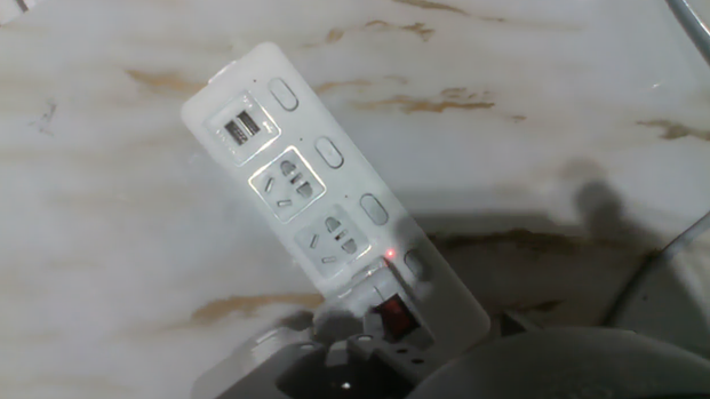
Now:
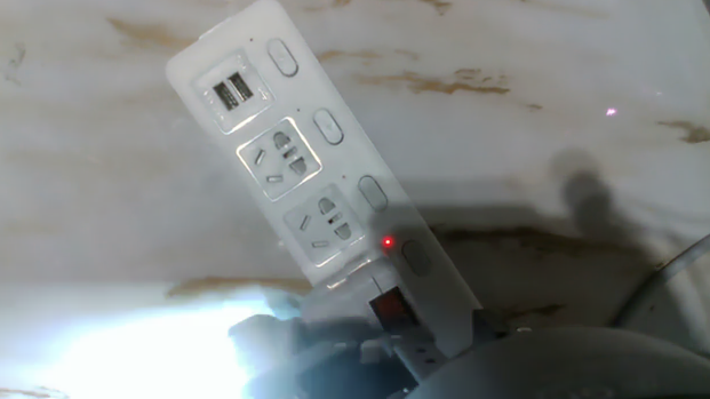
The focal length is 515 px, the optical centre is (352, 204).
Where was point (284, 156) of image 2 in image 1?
[291, 181]
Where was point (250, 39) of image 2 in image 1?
[254, 80]
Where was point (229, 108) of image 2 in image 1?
[239, 142]
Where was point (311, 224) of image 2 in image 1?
[320, 242]
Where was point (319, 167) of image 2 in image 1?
[324, 189]
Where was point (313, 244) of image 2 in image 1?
[323, 259]
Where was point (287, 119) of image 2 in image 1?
[292, 148]
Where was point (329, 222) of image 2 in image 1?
[336, 239]
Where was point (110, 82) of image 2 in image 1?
[131, 127]
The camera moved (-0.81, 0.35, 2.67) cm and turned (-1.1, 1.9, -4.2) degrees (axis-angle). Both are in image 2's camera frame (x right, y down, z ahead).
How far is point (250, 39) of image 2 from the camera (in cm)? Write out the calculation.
In image 1: (254, 80)
Lens distortion: small
With the camera's turn undone = (254, 80) rotated by (1.1, -1.9, 4.2) degrees = (246, 61)
Shift in y = 61 - 39 = 22 px
Pixels from centre = 61 - 204 = -143 px
Depth = (focal length × move down - pixels from centre × move ahead) / shift = (515 × 0.35 - (-143) × 2.67) / 22 = (180.25 - (-381.81)) / 22 = 562.06 / 22 = 25.5 cm
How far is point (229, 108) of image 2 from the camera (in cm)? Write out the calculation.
In image 1: (239, 142)
Lens distortion: small
With the camera's turn undone = (239, 142) rotated by (1.1, -1.9, 4.2) degrees = (226, 123)
Shift in y = 123 - 108 = 15 px
Pixels from centre = 123 - 204 = -81 px
Depth = (focal length × move down - pixels from centre × move ahead) / shift = (515 × 0.35 - (-81) × 2.67) / 15 = (180.25 - (-216.27)) / 15 = 396.52 / 15 = 26.4 cm
